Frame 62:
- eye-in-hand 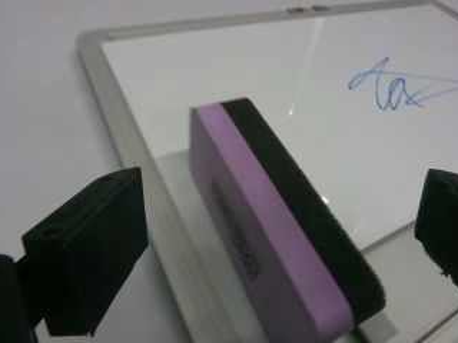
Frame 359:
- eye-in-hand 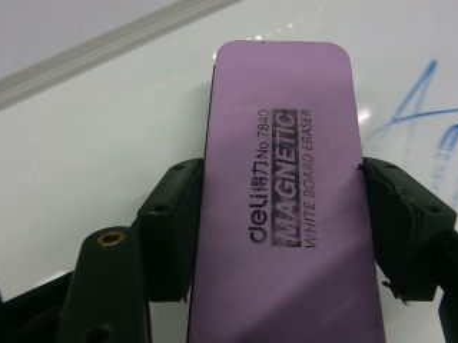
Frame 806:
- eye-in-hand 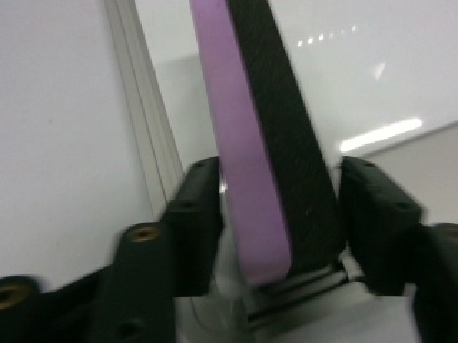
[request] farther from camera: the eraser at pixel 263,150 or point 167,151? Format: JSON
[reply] {"value": "point 167,151"}
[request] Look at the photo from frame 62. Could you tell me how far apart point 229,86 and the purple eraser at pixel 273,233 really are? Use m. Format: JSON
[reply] {"value_m": 0.160}
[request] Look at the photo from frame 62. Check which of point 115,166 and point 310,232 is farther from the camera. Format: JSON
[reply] {"value": "point 115,166"}
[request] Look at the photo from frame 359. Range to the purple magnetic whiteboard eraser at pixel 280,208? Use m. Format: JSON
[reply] {"value_m": 0.082}
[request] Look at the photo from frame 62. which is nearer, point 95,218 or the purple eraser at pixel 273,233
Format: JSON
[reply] {"value": "point 95,218"}
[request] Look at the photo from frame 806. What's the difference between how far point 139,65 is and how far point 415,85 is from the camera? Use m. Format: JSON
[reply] {"value_m": 0.027}
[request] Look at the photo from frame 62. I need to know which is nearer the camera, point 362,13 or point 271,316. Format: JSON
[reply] {"value": "point 271,316"}
